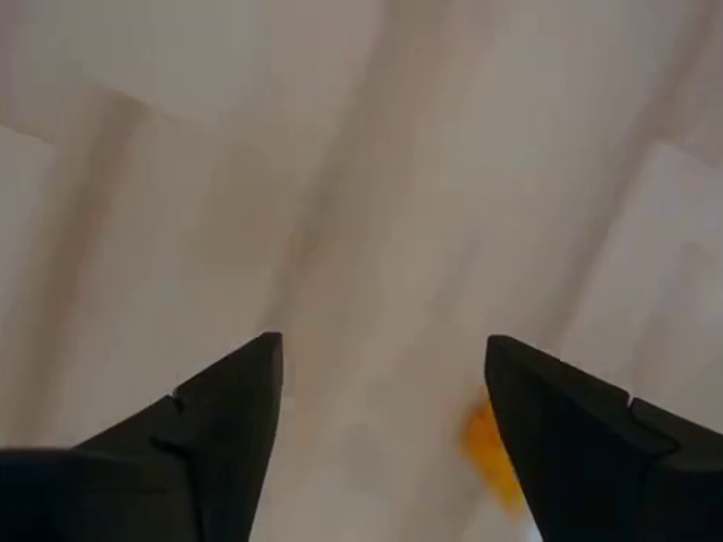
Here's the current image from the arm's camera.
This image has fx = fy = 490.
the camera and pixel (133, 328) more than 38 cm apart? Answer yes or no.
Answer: No
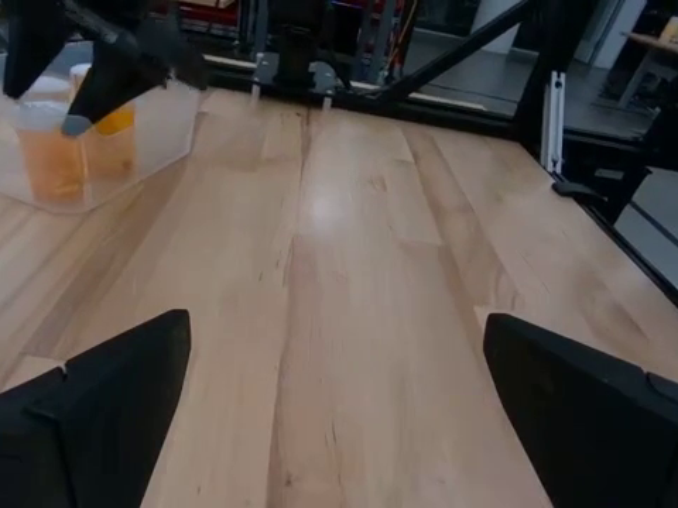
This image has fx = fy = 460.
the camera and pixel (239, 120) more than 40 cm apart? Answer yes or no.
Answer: Yes
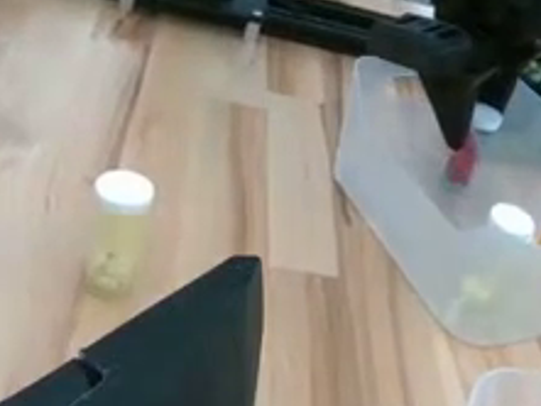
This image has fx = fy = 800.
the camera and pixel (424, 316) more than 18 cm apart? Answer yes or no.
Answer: Yes
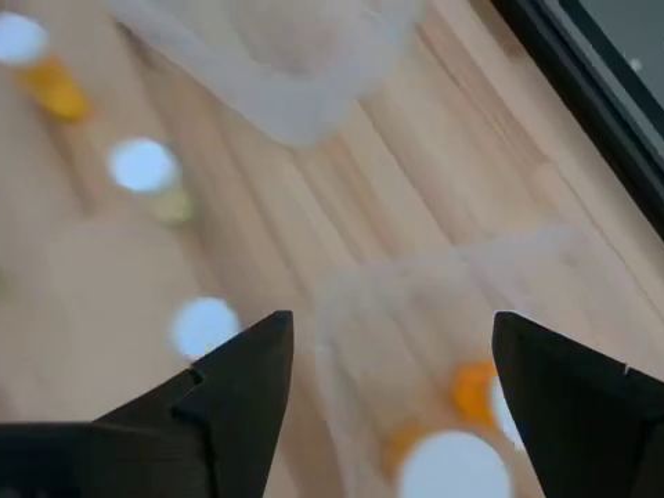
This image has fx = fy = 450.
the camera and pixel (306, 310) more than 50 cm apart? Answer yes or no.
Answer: No
